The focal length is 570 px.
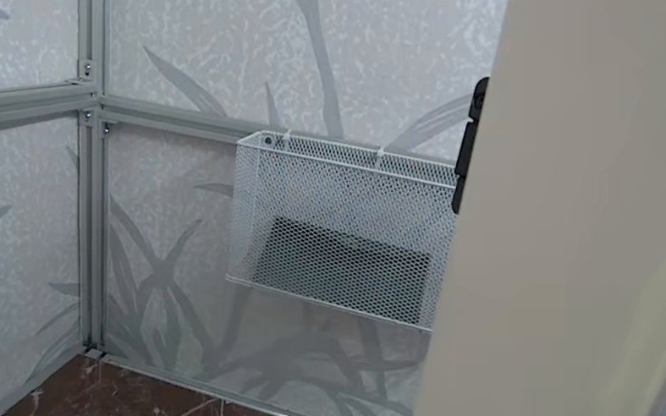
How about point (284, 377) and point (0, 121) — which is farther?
point (284, 377)

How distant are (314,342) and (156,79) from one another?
0.442 meters

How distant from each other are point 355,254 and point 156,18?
42.2 cm

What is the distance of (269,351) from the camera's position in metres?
0.900

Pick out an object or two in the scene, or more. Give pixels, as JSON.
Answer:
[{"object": "sheet", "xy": [579, 270]}]

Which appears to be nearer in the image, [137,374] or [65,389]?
[65,389]

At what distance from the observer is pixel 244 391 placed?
0.928 metres

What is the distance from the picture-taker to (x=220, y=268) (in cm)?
88.4

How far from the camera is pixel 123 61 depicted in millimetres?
838

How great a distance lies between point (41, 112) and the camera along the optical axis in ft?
2.432

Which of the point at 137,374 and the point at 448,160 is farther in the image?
the point at 137,374

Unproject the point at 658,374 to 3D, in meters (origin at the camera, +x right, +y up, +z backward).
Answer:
(0.032, -0.016, -0.058)

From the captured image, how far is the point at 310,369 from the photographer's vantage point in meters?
0.891

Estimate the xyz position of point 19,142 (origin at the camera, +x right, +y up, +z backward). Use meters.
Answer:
(-0.420, 0.081, -0.733)

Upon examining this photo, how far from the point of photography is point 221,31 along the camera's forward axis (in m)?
0.800

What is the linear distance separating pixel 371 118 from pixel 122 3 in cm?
39.3

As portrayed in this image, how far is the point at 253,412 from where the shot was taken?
815 mm

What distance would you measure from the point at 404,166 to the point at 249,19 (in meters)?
0.284
